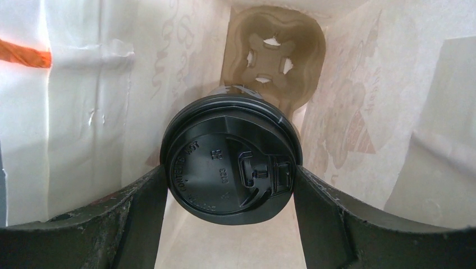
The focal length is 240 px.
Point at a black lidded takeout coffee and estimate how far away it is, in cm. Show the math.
Location: (230, 162)
Opposite edges: (160, 154), (300, 164)
Apparent size = sqrt((300 - 160)^2 + (164 - 154)^2) = 140 px
Actual size: about 8.2 cm
Distance from the camera = focal length * actual size / apparent size = 240 * 8.2 / 140 = 14.1 cm
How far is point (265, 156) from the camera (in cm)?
13.8
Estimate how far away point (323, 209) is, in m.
0.096
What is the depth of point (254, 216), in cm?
15.2
